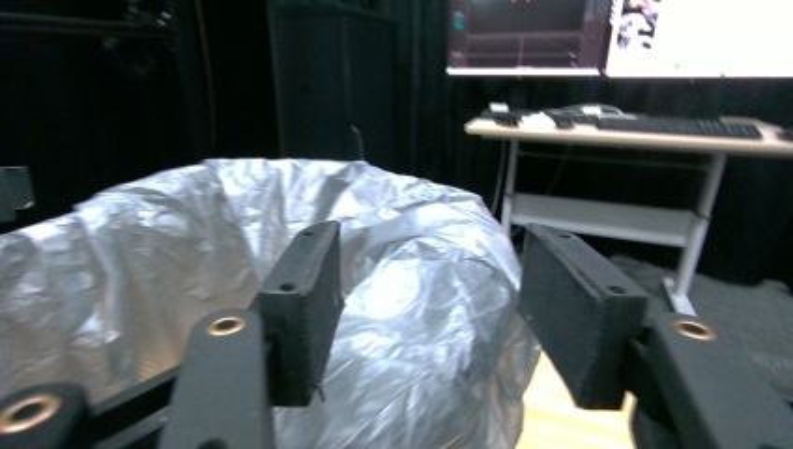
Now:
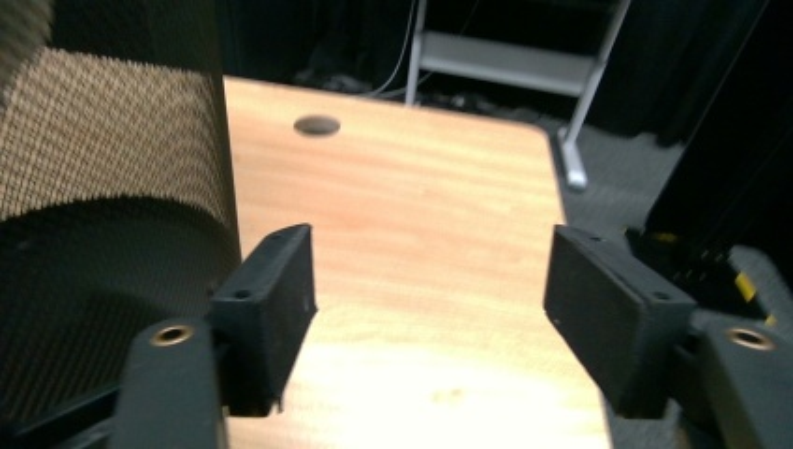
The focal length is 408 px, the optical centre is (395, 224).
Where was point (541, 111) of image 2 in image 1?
[641, 259]
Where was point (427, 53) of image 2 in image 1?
[517, 211]
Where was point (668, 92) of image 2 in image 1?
[791, 238]
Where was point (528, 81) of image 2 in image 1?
[624, 234]
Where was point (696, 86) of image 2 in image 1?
out of view
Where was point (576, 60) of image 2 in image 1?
[675, 214]
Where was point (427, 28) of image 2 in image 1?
[516, 192]
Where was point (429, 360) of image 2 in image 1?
out of view
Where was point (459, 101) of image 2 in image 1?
hidden
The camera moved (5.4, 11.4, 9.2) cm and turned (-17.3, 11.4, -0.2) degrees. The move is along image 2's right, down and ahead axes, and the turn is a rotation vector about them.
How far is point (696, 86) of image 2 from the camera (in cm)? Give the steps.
In image 1: out of view, so can't triangulate
Depth by eye ≈ 175.5 cm
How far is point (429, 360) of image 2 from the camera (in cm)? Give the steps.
In image 1: out of view, so can't triangulate
Depth by eye ≈ 23.2 cm
